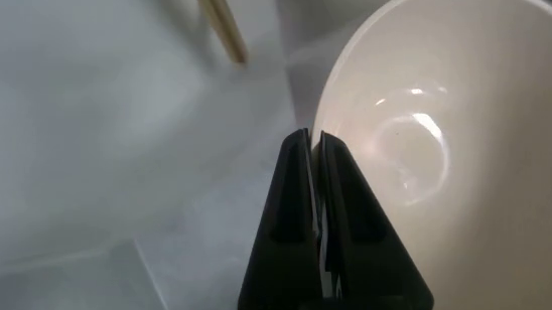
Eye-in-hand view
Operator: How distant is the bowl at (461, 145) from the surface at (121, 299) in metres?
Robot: 0.67 metres.
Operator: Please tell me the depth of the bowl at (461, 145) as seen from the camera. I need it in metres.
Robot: 0.16 metres.
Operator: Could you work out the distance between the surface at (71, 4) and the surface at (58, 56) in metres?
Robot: 0.03 metres.
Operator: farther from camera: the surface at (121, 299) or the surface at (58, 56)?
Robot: The surface at (121, 299).
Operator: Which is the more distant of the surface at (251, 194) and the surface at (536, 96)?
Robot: The surface at (251, 194).
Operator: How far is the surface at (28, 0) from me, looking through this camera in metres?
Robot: 0.13 metres.
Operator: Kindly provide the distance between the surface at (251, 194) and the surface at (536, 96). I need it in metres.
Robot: 0.65 metres.
